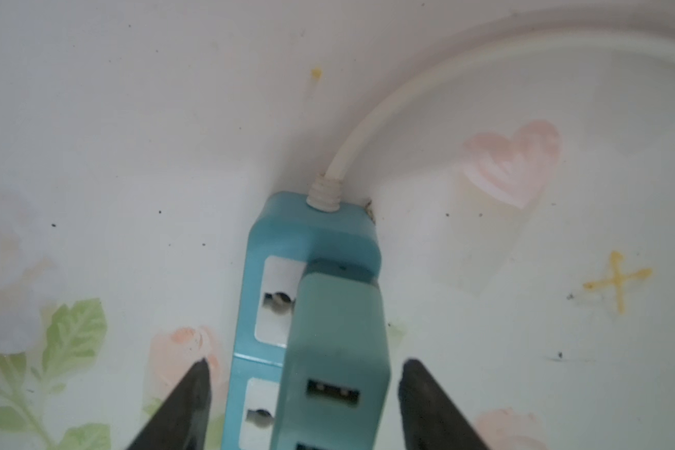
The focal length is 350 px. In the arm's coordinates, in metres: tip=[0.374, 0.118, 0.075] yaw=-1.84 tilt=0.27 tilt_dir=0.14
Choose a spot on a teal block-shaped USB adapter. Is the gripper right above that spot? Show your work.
Teal block-shaped USB adapter: at (334, 368)
Where the gripper would land: (308, 375)
Gap right in the image ≈ 0.008 m
Gap up in the image ≈ 0.010 m
Image right, in the arm's axes = (cos(yaw), sin(yaw)) = (cos(-1.84), sin(-1.84)) = (-0.266, -0.964)
Image up, in the arm's axes = (-sin(yaw), cos(yaw)) = (0.964, -0.266)
Move = gap right × image right + gap up × image up = 0.008 × (-0.266, -0.964) + 0.010 × (0.964, -0.266) = (0.008, -0.010) m
Goal = tip + move = (0.374, 0.118) + (0.008, -0.010) = (0.382, 0.108) m
Distance to move = √(0.008² + (-0.010)²) = 0.013 m
Lined up (within 0.02 m)? 0.013 < 0.02, so yes
